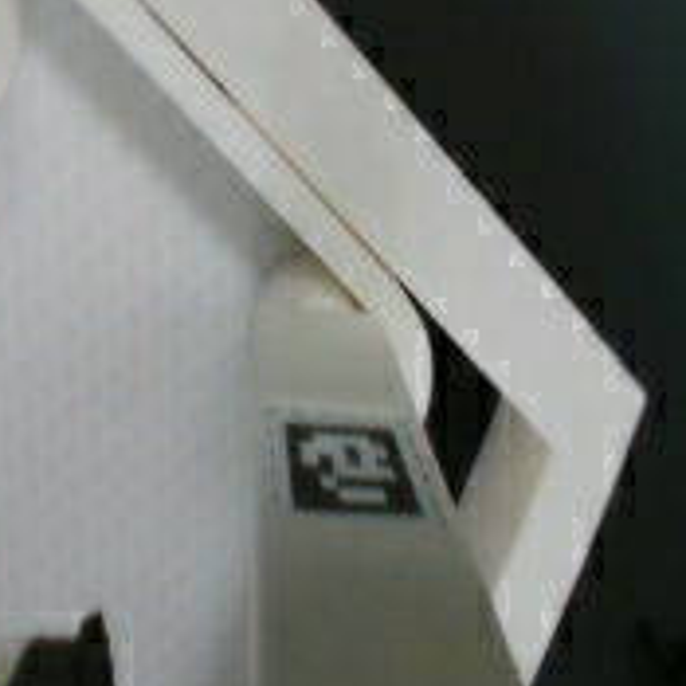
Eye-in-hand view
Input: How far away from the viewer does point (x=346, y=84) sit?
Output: approximately 14.5 cm
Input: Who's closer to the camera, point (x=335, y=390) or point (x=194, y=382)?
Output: point (x=335, y=390)
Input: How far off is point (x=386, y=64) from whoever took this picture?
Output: approximately 17.2 cm
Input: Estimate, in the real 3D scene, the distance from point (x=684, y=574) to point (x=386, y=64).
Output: approximately 14.6 cm
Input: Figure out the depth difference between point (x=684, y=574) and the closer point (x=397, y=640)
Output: approximately 14.1 cm
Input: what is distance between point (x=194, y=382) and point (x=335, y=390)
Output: approximately 6.5 cm
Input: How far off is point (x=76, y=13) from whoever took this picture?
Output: approximately 15.6 cm
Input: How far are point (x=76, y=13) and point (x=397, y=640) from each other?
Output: approximately 12.7 cm
